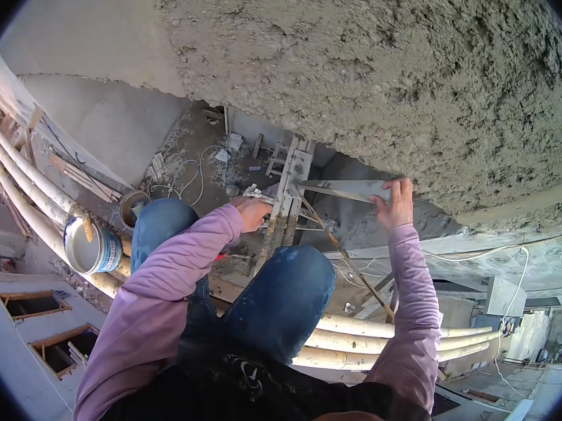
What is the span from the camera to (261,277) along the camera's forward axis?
45.0cm

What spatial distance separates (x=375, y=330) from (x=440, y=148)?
0.83 metres

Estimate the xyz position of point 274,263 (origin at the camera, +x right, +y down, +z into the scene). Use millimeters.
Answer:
(-15, 112, 454)

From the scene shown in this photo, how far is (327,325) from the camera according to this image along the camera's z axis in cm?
77.6

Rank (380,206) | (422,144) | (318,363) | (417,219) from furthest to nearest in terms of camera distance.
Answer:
(417,219) → (318,363) → (380,206) → (422,144)

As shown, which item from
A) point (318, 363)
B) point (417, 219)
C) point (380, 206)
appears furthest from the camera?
point (417, 219)

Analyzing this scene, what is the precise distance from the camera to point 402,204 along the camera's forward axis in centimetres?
41.9

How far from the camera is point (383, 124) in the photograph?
329 millimetres

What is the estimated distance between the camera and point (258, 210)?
466 mm

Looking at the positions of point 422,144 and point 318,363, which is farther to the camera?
point 318,363

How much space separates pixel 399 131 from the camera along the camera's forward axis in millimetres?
329

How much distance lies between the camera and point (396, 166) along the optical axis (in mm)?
429

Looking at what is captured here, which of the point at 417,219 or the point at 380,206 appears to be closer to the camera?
the point at 380,206

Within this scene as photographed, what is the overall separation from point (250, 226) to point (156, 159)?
381.1 cm

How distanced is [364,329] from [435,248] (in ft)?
1.62

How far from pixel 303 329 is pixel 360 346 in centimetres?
58.1

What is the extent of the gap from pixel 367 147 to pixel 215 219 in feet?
1.10

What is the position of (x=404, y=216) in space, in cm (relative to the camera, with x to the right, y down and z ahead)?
(27.3, 1.5, 42.3)

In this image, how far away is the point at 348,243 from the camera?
171.8 cm

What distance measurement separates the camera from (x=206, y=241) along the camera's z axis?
36.8 cm

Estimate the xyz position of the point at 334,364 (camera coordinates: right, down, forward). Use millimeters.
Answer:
(211, 626, 694)

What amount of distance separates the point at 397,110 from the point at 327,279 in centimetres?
34.7
